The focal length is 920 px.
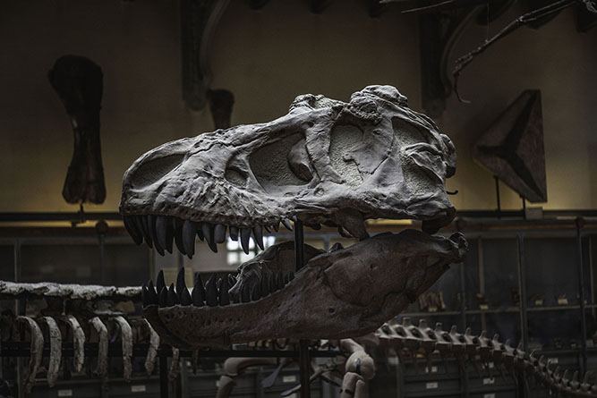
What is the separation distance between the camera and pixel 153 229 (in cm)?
311

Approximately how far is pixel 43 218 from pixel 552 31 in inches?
257

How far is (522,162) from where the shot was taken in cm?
1021

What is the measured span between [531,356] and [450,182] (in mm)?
4144

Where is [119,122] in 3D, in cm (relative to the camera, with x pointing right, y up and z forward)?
(-186, 80, 956)

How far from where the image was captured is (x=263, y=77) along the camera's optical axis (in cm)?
1020

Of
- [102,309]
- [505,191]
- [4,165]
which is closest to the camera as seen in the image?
[102,309]

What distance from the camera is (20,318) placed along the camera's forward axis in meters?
5.09

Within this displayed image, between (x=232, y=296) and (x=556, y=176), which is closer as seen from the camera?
(x=232, y=296)

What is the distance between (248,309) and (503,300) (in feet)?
21.5

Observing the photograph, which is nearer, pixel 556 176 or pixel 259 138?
pixel 259 138

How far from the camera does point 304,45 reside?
34.3 feet

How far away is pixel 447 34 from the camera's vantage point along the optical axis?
1051 centimetres

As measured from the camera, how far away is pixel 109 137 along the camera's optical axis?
9484mm

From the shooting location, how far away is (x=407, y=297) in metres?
3.55

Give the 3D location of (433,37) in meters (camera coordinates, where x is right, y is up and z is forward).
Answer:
(1.58, 1.90, 10.77)

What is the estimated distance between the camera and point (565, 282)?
31.6 feet

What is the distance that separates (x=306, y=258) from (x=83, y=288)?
1986mm

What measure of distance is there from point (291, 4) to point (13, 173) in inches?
144

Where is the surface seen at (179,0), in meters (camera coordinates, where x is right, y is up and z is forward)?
(-1.28, 2.14, 9.88)

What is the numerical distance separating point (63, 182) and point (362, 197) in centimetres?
646

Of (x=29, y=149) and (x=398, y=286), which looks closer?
(x=398, y=286)

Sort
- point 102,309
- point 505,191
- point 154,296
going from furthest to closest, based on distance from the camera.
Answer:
point 505,191 → point 102,309 → point 154,296
